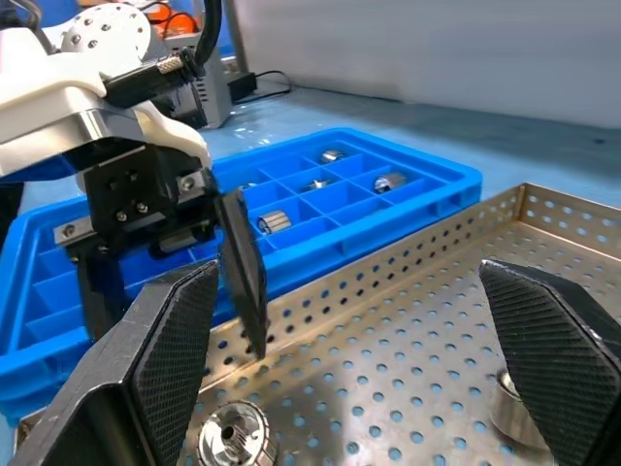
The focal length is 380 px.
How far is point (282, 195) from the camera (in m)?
0.403
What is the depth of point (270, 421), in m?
0.212
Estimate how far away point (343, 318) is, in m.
0.274
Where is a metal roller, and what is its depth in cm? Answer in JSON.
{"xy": [273, 222], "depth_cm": 33.4}
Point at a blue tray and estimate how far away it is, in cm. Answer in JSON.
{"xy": [432, 196], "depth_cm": 29.8}
